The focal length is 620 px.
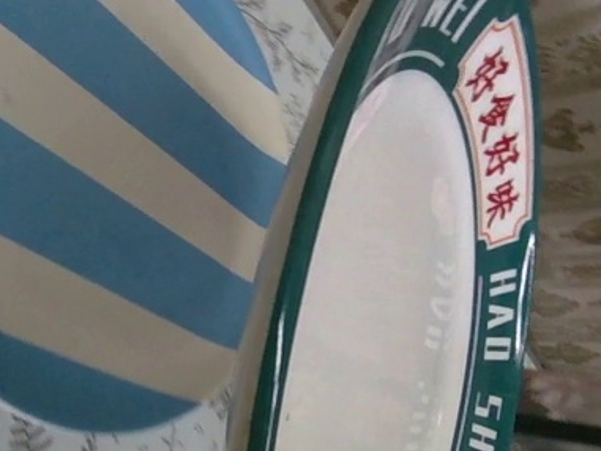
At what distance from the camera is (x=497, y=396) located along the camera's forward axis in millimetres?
229

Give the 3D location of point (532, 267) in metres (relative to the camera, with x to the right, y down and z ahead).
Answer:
(0.082, 0.015, 0.231)

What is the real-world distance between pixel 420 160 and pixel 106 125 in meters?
0.120

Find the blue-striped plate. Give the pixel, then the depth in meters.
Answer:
[46,190], 0.204 meters

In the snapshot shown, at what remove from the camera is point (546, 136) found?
0.487 m

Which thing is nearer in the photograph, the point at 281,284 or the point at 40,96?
the point at 281,284

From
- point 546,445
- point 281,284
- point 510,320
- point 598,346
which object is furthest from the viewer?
point 598,346

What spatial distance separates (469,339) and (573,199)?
36.6cm

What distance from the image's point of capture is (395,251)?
173 millimetres

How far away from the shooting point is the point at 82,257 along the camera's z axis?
21.4 centimetres

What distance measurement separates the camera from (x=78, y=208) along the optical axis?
214 mm

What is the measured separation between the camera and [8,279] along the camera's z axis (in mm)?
189

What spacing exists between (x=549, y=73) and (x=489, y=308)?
0.264 m

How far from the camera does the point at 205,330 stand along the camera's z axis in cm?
26.3

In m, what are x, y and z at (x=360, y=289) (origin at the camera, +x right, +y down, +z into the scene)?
(0.015, 0.017, 0.161)

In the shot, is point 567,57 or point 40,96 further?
point 567,57

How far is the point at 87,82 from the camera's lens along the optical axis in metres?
0.222

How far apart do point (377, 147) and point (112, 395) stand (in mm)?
137
